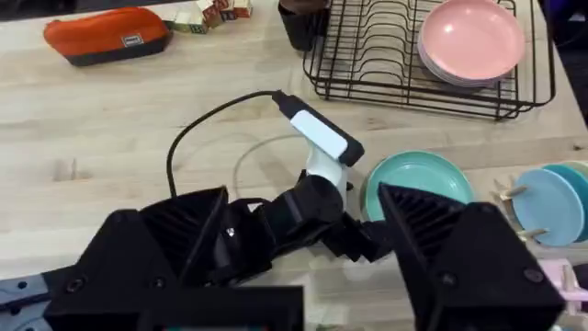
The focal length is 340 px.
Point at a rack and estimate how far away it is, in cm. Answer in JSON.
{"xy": [364, 67], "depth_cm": 66.9}
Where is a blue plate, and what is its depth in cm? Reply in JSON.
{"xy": [548, 205], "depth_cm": 48.8}
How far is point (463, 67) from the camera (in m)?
0.596
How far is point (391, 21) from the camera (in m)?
0.700
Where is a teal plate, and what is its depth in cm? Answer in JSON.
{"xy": [415, 169], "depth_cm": 58.5}
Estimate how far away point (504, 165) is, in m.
0.583
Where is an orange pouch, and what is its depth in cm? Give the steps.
Pixel: (123, 33)
Edges: (50, 45), (165, 26)
Apparent size = sqrt((165 - 50)^2 + (45 - 26)^2) = 117 px
Actual size: about 23.2 cm
Distance from the camera = focal length * actual size / apparent size = 340 * 23.2 / 117 = 67.4 cm
